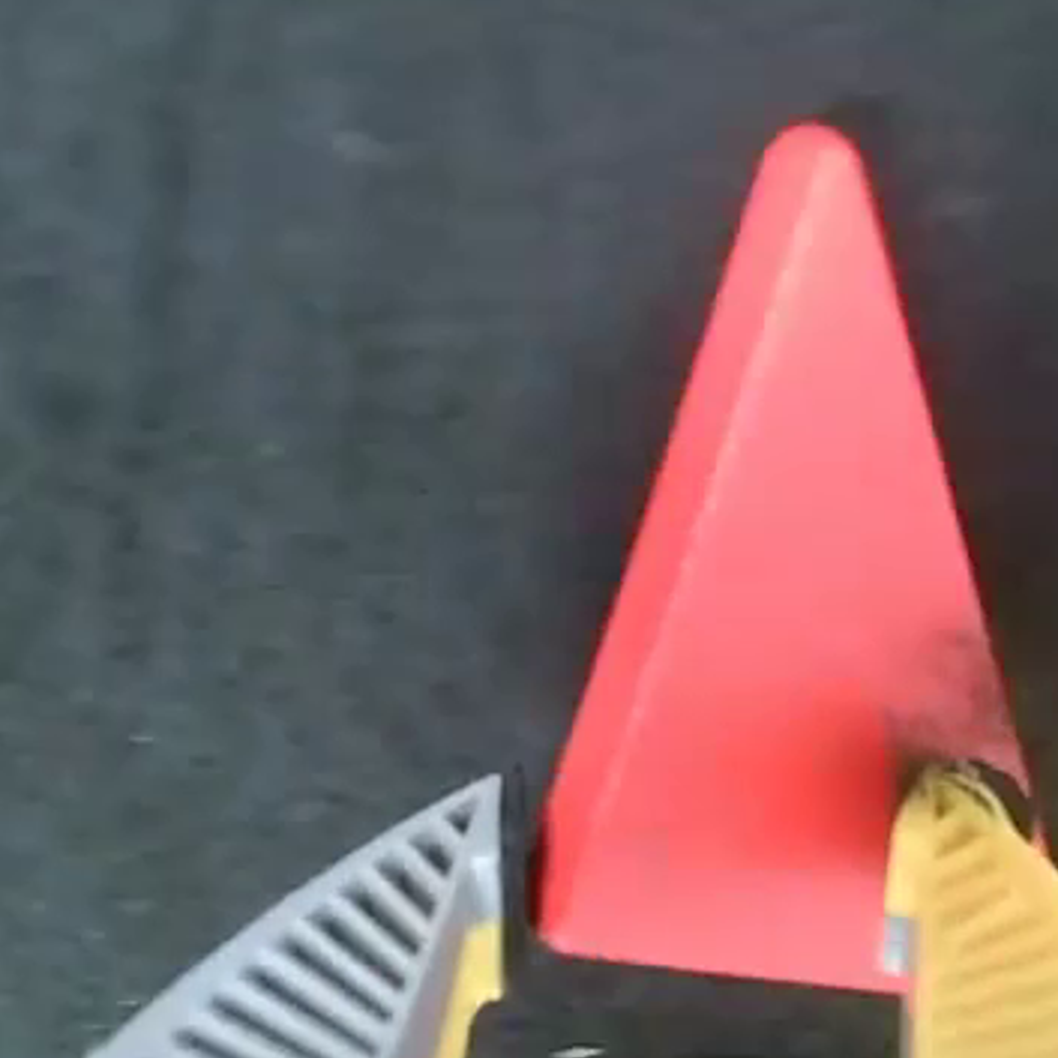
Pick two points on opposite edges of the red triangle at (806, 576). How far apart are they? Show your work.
Actual size ~ 3.3 cm
Opposite edges: (641, 521), (985, 636)
Apparent size = sqrt((985 - 641)**2 + (636 - 521)**2) = 363 px
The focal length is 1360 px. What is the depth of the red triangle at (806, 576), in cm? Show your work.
Distance = focal length * actual size / apparent size = 1360 * 3.3 / 363 = 12.4 cm
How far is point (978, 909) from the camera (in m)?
0.11
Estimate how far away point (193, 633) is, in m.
0.12
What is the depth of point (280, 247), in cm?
10.6
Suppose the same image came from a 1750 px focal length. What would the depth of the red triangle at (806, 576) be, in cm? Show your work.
Distance = focal length * actual size / apparent size = 1750 * 3.3 / 363 = 15.9 cm
